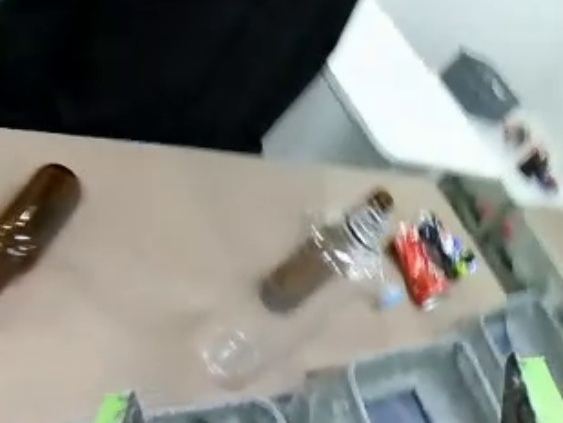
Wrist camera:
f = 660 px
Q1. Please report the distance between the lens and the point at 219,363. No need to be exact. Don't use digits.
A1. sixty-five centimetres

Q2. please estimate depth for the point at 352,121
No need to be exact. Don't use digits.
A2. one hundred thirty-five centimetres

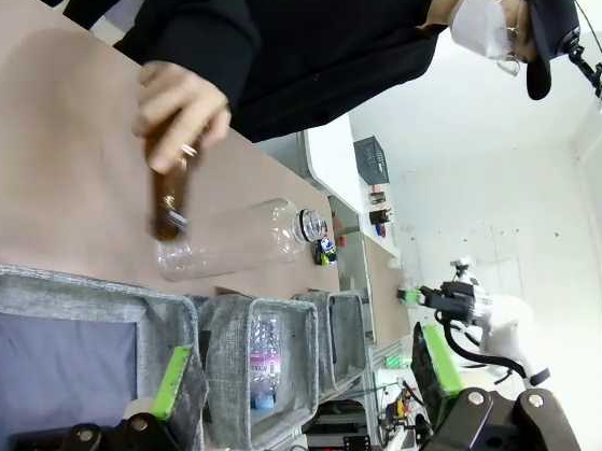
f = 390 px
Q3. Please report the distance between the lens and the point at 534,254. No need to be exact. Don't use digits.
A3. two hundred ninety-nine centimetres

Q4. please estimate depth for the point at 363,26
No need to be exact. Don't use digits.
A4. sixty centimetres

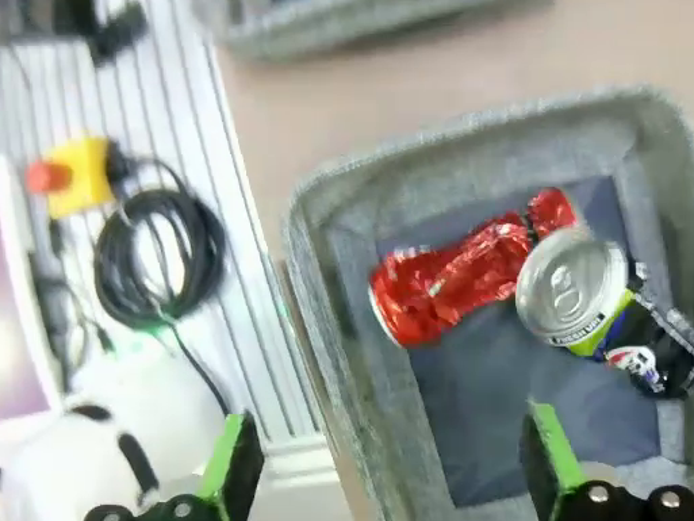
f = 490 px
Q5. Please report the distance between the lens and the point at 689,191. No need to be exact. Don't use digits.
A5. twenty-one centimetres

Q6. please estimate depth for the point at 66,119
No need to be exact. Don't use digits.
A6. fifty-two centimetres

